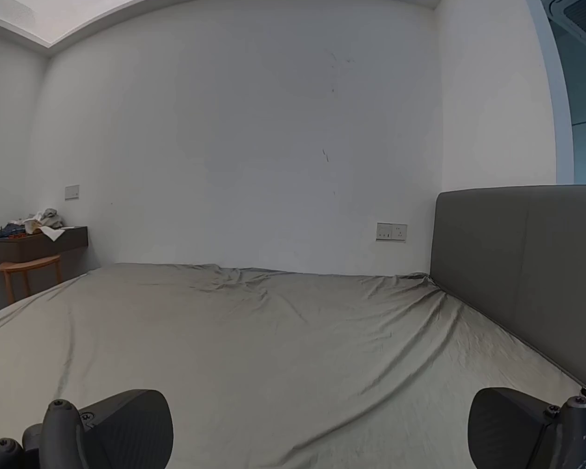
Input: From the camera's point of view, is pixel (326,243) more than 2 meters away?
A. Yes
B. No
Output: B
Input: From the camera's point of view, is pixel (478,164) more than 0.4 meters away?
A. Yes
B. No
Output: A
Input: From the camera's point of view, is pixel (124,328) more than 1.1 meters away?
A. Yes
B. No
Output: B
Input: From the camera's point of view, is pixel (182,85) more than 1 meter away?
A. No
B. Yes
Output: B
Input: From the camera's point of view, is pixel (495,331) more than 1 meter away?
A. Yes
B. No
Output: B
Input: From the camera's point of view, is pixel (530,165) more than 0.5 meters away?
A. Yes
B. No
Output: A
